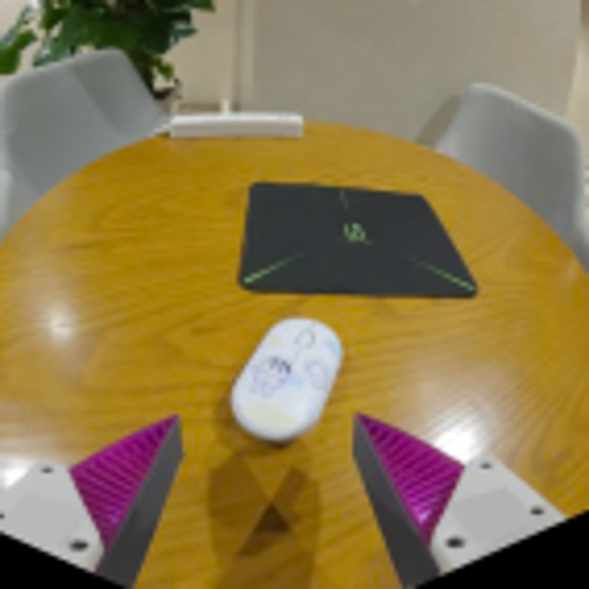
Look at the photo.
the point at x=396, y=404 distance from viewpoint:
26.0 cm
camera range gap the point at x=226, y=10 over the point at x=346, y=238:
235.9 cm
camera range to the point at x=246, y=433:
23.3 cm
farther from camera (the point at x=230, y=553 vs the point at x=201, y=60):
The point at x=201, y=60
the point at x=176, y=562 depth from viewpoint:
16.2 cm
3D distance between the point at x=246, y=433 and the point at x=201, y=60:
392.0 cm
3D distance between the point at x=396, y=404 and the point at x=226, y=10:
391.3 cm
